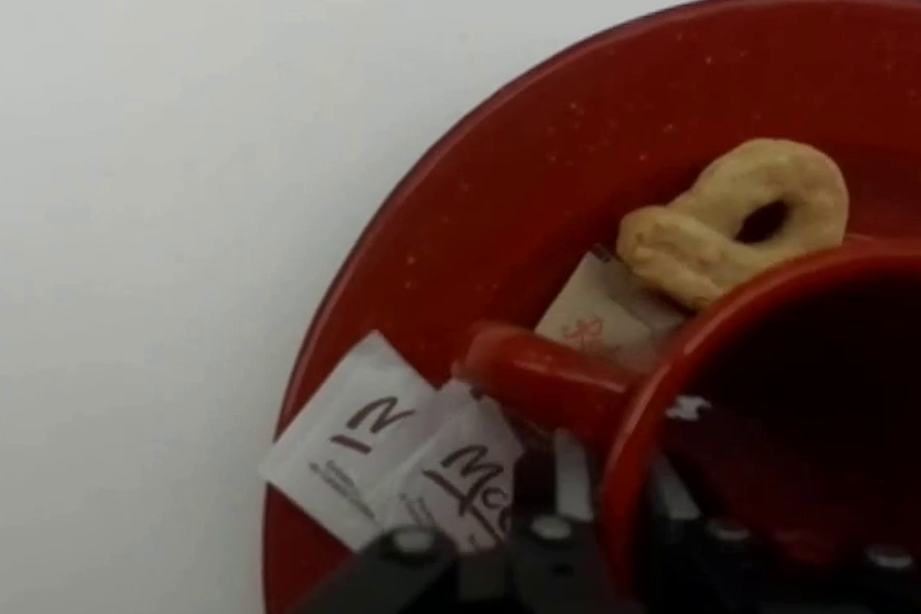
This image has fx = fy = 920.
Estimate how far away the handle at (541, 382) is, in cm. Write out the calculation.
Real span: about 1.6 cm
Opposite edges: (526, 419), (557, 343)
Span in the image = sqrt((557 - 526)^2 + (419 - 343)^2) = 82 px
Depth = focal length * real span / span in the image = 920 * 1.6 / 82 = 18.0 cm
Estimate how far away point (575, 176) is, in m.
0.211
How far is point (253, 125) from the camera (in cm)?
22.6
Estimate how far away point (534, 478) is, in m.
0.152
